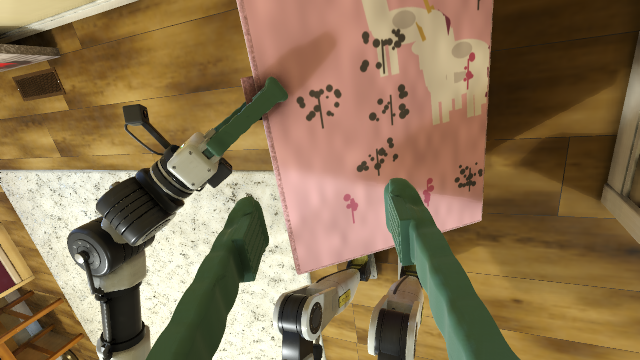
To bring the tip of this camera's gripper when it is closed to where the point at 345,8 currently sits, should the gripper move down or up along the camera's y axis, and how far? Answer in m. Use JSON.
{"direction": "up", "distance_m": 0.248}

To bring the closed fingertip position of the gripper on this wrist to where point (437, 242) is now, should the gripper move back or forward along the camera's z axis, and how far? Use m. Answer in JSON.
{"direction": "back", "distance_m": 0.058}

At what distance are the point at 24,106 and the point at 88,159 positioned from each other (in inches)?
17.47

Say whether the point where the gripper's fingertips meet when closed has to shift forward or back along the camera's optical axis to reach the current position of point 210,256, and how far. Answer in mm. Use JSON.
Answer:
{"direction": "back", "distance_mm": 44}

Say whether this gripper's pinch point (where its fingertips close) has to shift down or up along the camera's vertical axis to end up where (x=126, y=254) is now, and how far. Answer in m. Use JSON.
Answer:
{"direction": "down", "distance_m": 0.087}

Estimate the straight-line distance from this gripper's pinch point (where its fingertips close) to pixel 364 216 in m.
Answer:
0.35

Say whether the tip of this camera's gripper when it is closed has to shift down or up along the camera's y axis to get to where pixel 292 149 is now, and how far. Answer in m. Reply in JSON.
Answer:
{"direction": "up", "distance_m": 0.065}

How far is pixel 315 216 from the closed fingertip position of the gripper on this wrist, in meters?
0.32

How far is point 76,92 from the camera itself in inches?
55.01

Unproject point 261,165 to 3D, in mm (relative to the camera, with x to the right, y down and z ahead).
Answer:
(-226, -56, 1179)

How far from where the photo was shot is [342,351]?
1.44 metres

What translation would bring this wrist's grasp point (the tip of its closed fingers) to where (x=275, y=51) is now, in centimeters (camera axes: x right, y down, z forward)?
(-6.1, -18.9, 22.5)

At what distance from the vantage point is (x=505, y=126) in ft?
2.71

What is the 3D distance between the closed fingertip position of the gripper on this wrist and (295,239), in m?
0.34

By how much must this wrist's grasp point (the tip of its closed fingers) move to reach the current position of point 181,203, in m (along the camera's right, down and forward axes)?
(-0.197, 0.013, 0.252)

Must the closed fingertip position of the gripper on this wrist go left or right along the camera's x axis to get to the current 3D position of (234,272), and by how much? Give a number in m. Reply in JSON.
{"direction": "left", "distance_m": 0.041}

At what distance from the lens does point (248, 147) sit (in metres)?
1.17

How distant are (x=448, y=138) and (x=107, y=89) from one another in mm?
1426

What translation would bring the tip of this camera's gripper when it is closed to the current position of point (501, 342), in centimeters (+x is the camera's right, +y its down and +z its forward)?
(4.3, 2.0, -10.0)

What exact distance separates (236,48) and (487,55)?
0.80 m
